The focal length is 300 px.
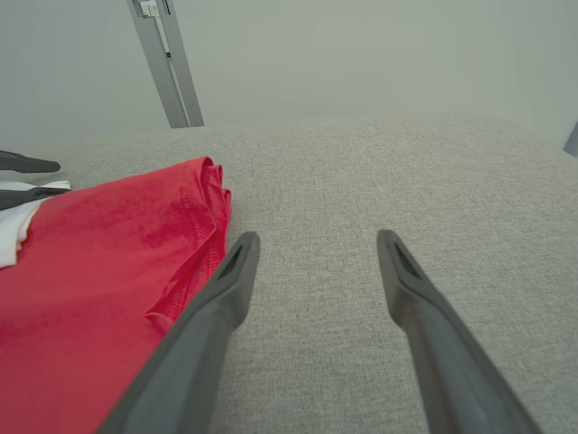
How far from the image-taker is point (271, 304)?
0.17m

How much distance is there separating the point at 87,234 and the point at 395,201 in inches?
8.80

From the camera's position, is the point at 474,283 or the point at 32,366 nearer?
the point at 32,366

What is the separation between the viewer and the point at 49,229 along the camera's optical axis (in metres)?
0.21

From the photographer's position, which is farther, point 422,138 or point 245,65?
point 245,65

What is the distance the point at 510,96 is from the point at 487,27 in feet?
0.60

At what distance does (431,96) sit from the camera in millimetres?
659

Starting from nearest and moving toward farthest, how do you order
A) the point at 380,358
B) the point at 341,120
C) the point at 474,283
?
1. the point at 380,358
2. the point at 474,283
3. the point at 341,120

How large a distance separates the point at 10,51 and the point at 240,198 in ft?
2.29

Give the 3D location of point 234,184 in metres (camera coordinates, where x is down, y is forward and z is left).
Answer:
(-0.028, 0.260, 0.046)

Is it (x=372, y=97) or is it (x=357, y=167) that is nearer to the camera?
(x=357, y=167)

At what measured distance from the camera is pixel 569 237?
19.3 centimetres

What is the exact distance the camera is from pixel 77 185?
0.914ft

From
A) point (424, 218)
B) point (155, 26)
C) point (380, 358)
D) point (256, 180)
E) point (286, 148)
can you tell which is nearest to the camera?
point (380, 358)

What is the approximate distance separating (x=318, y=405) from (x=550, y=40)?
845mm

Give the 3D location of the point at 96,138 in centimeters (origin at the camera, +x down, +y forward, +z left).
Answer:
(-9.7, 37.5, 23.7)

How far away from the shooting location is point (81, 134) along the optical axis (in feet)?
2.31

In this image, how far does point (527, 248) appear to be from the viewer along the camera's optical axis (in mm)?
187

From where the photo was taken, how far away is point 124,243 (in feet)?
0.66

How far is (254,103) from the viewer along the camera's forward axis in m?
0.67

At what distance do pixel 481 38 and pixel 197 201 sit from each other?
0.70m

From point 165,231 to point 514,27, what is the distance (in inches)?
30.37

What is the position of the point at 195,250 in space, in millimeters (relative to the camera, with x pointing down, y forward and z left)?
(20, 183, 56)
